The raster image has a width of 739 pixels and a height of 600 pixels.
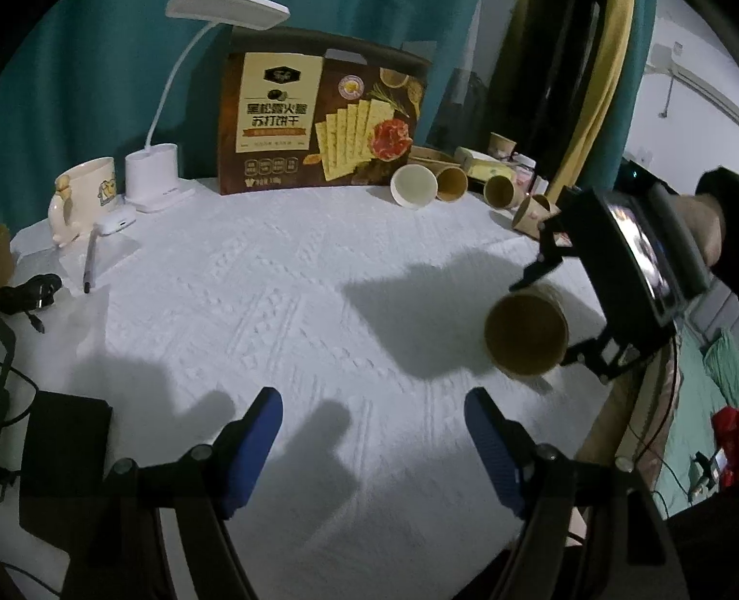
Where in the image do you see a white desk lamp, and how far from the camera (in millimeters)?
(151,176), 308 millimeters

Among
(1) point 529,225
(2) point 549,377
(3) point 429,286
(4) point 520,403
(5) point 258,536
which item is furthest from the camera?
(1) point 529,225

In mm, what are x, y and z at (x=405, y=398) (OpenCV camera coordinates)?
(25, 68, 195)

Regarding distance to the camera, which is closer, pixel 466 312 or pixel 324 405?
pixel 324 405

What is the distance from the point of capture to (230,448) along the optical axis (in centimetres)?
7.3

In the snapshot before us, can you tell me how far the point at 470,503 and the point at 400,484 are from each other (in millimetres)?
48

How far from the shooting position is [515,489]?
0.062 meters

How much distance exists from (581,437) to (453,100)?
1.448 m

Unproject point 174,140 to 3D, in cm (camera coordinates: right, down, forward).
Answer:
(-33.2, -27.7, 37.3)

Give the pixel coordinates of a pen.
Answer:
(90,264)

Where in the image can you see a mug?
(83, 196)

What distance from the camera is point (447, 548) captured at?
4.69 inches

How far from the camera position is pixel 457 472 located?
0.519 ft

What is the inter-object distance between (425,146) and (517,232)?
1.029 feet

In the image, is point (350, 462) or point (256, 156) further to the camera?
point (256, 156)

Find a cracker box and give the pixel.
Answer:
(323, 114)

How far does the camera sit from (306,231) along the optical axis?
335mm

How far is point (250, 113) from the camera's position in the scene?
0.321 meters

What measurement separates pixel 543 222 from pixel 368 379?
0.195 metres

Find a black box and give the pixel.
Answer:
(62,447)

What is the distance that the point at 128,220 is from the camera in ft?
0.909

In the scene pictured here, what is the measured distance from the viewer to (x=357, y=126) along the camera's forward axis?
16.23 inches
